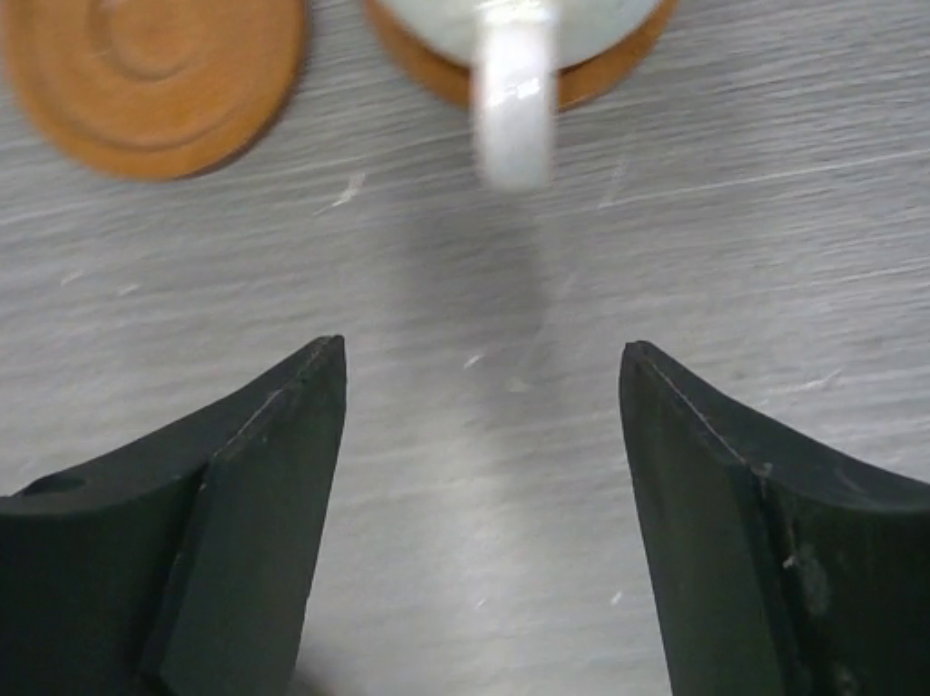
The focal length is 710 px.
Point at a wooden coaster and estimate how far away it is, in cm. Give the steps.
Location: (156, 15)
Edge pixels: (0, 17), (305, 17)
Span in pixels = 305 - 0 = 305 px
Actual span ≈ 10.9 cm
Distance = focal length · actual span / span in pixels = 710 · 10.9 / 305 = 25.4 cm
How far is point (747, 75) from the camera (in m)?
0.24
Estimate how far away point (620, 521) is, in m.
0.24
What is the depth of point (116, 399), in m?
0.26
